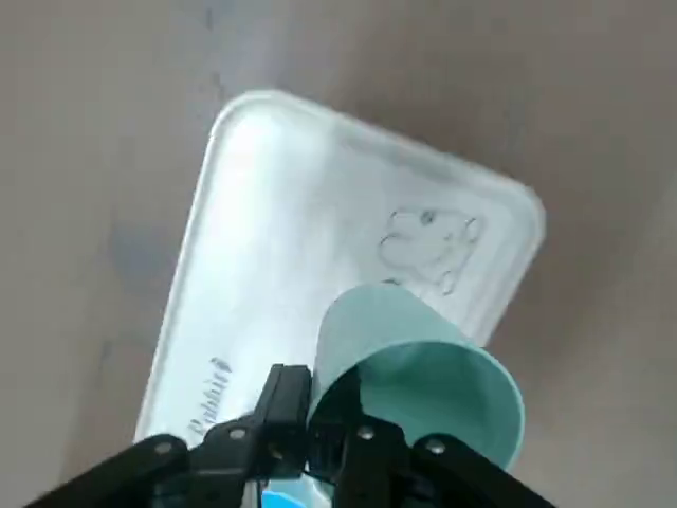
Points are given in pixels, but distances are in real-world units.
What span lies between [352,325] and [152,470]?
8.6cm

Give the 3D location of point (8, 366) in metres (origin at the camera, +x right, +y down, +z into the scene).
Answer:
(-0.242, 0.079, 0.295)

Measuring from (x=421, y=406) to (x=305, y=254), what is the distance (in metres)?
0.13

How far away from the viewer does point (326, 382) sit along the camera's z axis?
0.12 m

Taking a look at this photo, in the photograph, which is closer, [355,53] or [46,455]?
[355,53]

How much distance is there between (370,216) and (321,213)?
0.03 metres

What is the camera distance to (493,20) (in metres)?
0.24

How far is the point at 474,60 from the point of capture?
243 millimetres

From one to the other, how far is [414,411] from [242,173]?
0.17 meters

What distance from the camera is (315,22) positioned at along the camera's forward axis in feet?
0.76

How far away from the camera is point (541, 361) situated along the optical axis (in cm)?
32.0

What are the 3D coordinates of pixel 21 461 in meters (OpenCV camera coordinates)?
(-0.256, 0.163, 0.326)

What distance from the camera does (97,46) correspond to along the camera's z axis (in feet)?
0.75

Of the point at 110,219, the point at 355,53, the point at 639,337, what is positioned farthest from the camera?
the point at 639,337

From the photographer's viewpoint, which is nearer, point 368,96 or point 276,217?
point 368,96

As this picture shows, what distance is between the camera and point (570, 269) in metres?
0.29

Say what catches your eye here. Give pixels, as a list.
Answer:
- green cup (417, 369)

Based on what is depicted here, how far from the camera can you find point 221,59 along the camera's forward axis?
23.4 cm
